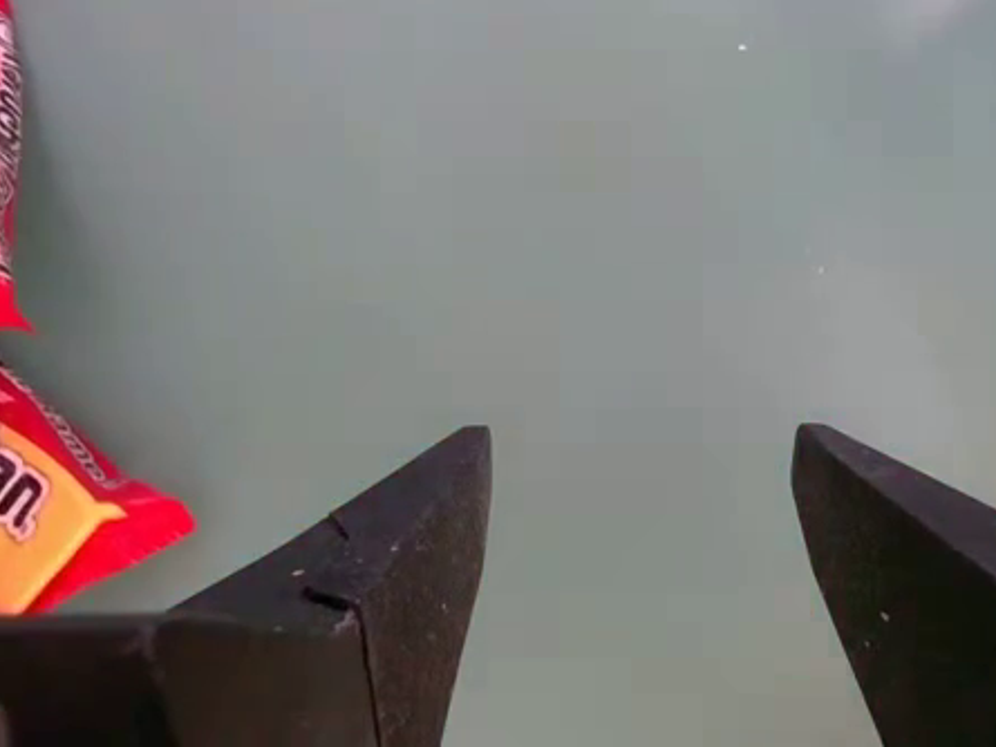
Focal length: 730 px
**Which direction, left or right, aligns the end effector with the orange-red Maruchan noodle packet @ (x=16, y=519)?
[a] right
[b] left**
b

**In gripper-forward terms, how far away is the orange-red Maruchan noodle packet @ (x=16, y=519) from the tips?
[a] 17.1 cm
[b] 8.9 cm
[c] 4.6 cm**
c

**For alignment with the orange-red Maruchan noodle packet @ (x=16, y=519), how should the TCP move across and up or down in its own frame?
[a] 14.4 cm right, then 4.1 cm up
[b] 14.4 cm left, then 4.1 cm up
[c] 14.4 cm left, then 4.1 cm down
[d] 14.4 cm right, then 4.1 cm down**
c

